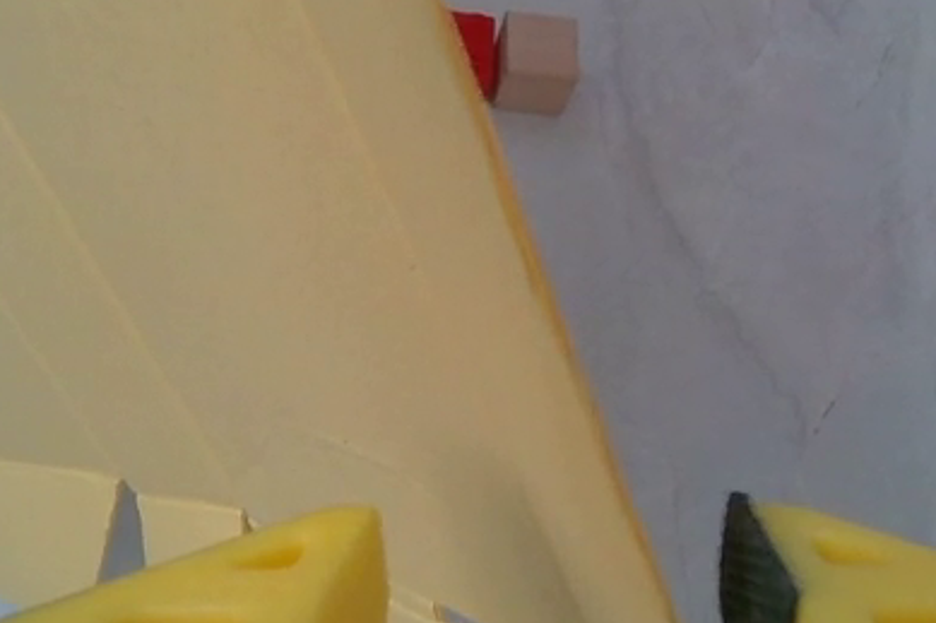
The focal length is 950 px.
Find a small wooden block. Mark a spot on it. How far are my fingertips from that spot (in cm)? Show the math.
Where the fingertips would meet: at (559, 559), depth ≈ 9.3 cm
Small wooden block: at (537, 44), depth ≈ 38.0 cm
Ahead = object depth - fingertip depth = 38.0 - 9.3 = 28.7 cm
Right of the fingertips ≈ -0.4 cm
Down from the fingertips ≈ -9.9 cm
Distance = √(ahead² + right² + down²) = √(28.7² + (-0.4)² + (-9.9)²) = 30.4 cm
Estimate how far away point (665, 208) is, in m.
0.399
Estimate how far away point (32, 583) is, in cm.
24.7
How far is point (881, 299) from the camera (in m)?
0.407
